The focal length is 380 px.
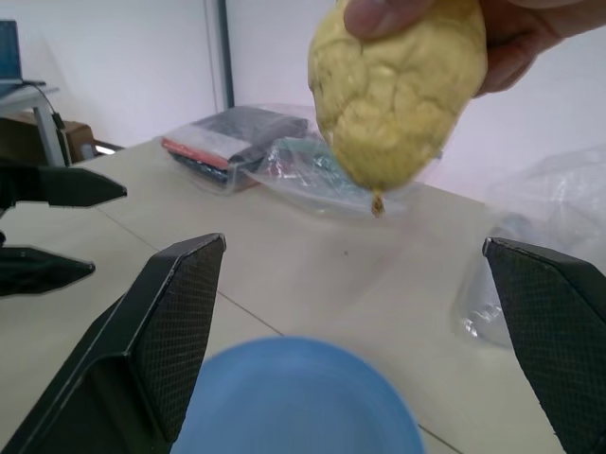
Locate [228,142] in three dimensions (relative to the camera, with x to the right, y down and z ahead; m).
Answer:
(-0.117, -0.144, 0.634)

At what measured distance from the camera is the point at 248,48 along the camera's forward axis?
2.730ft

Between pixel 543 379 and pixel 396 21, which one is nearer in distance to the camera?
pixel 543 379

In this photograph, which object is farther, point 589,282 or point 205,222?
point 205,222

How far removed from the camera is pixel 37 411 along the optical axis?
0.051 m

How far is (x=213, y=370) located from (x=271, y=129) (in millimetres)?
478

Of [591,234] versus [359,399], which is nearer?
[359,399]

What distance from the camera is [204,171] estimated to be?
1.985ft

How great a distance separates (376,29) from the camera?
0.114 metres

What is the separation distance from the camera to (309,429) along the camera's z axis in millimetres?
279

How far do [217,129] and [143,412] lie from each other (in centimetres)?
66.8

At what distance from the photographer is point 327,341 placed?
0.353 metres

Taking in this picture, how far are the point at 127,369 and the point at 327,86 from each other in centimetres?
10.8

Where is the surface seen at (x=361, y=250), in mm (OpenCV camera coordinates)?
(82, 30, 483)

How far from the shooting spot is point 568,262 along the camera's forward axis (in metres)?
0.076

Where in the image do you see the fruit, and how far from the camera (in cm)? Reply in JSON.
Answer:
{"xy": [399, 89], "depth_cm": 11.9}

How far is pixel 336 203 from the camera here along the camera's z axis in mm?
514

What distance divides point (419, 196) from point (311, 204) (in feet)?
0.609
